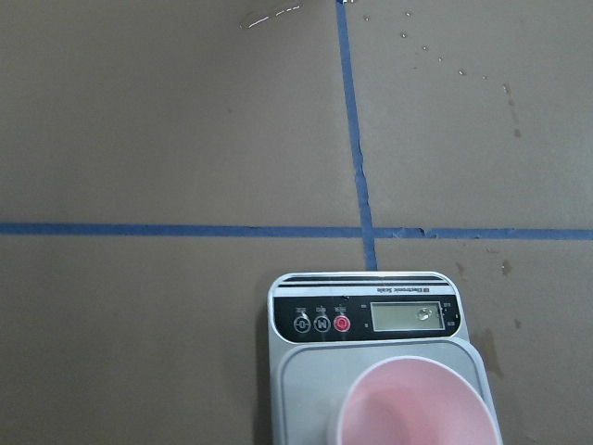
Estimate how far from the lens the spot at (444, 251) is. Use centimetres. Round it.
37 centimetres
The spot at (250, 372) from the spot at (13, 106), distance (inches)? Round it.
12 inches
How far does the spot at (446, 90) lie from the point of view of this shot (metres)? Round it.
0.44 metres
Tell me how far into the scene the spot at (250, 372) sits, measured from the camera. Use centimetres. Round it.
31 centimetres
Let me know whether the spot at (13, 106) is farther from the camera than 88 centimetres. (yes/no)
no
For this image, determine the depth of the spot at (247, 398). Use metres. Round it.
0.31 metres
